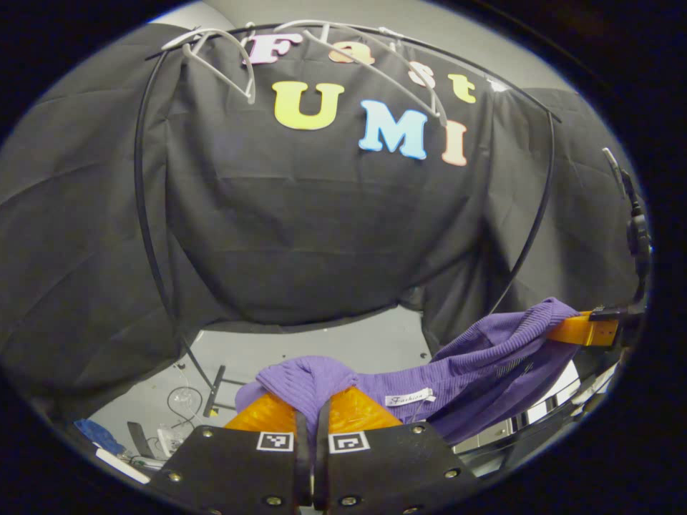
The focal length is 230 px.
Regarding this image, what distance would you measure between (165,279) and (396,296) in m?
1.366

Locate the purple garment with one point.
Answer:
(476, 379)

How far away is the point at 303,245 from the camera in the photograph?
1155mm

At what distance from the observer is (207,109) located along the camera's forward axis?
74.4cm

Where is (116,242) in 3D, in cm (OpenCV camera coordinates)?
(-95.0, -8.3, 60.2)

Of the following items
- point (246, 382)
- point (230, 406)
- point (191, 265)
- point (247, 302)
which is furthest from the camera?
point (247, 302)

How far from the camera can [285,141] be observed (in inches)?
37.17

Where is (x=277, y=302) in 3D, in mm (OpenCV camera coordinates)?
(-383, 305, 1272)

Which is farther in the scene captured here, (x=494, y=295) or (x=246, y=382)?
(x=494, y=295)

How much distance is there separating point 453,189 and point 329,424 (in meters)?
1.347

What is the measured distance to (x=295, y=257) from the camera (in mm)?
1172

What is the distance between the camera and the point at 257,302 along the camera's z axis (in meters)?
1.245

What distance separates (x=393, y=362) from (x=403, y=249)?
715 millimetres

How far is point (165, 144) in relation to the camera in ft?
2.388

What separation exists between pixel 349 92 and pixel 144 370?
1.970 meters

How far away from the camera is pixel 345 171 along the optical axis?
1.047 m

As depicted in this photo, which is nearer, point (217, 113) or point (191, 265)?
point (217, 113)

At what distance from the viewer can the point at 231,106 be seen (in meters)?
0.788
